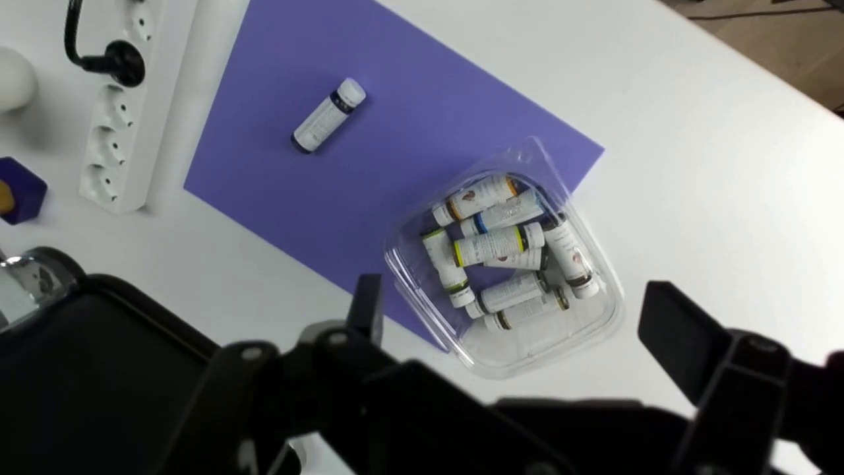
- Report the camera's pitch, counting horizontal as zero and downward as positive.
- 65°.
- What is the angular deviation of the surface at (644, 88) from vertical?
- 90°.
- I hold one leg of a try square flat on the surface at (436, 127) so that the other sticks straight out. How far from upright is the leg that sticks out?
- 0°.
